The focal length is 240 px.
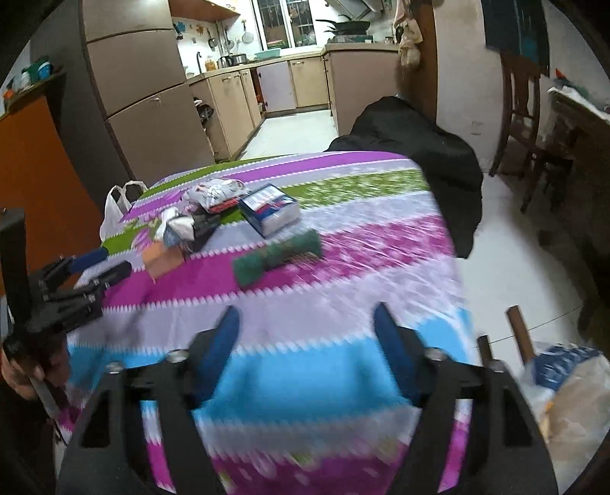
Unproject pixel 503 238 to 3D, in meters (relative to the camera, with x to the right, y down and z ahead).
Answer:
(0.937, -0.057, 0.822)

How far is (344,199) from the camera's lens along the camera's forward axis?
290mm

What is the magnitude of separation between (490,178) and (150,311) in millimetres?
1807

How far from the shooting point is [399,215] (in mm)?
256

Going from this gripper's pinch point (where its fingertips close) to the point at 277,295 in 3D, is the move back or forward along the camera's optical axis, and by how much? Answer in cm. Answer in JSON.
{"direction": "forward", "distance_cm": 7.9}

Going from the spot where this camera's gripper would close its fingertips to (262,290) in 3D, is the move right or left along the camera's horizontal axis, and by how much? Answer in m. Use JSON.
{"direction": "left", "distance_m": 0.043}

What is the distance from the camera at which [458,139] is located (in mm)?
951

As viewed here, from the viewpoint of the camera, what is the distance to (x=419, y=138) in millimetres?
911

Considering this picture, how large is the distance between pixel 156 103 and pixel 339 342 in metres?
1.11

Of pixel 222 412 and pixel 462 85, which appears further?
pixel 462 85

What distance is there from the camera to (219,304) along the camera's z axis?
0.21m

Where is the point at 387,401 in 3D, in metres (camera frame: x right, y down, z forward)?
(0.056, 0.106, 0.131)

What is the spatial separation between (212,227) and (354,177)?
0.689ft

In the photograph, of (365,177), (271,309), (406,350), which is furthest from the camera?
(365,177)

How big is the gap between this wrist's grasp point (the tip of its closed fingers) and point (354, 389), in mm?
71

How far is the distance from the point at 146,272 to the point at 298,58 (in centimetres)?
301.0

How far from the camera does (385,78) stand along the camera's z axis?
44.48 inches

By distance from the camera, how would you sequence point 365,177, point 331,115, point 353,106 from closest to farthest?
point 365,177 → point 353,106 → point 331,115

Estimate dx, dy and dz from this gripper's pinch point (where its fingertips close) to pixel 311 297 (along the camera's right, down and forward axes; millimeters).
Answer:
(3, 4, 73)

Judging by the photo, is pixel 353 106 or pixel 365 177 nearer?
pixel 365 177

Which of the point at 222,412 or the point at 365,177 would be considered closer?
the point at 222,412

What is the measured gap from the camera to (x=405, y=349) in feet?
0.26

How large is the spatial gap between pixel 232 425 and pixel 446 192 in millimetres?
1103

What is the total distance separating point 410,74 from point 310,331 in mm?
1530

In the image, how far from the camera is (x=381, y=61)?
1.04 meters

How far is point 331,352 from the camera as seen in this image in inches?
6.49

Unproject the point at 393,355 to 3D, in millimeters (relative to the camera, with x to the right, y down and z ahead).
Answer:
(36, 44, 86)
